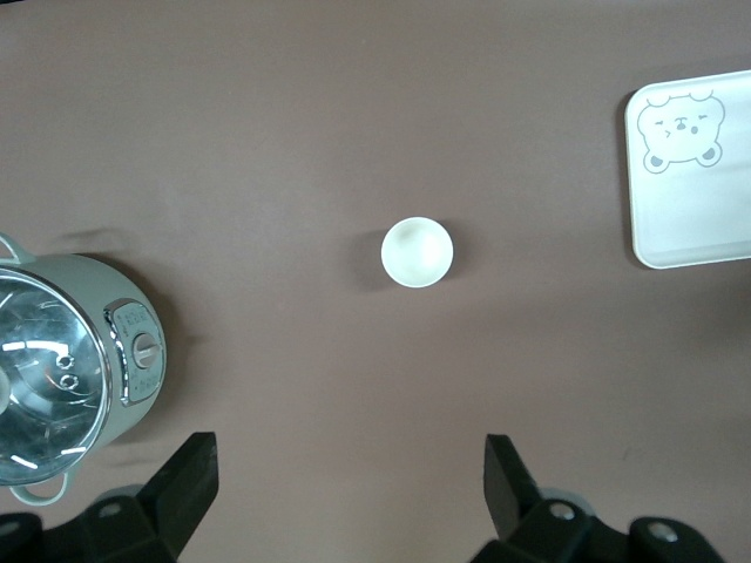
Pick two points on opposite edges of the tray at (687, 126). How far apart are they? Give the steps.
Real size ≈ 22.1 cm
Opposite edges: (688, 80), (688, 264)
Apparent size = 264 − 80 = 184 px
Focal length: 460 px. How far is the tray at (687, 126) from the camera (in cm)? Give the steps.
Distance from the camera = focal length × real size / apparent size = 460 × 22.1 / 184 = 55.2 cm
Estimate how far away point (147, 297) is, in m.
0.60
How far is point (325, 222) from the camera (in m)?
0.58
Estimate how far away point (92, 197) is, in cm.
58.6
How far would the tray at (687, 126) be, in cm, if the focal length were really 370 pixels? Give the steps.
Distance from the camera = focal length × real size / apparent size = 370 × 22.1 / 184 = 44.4 cm
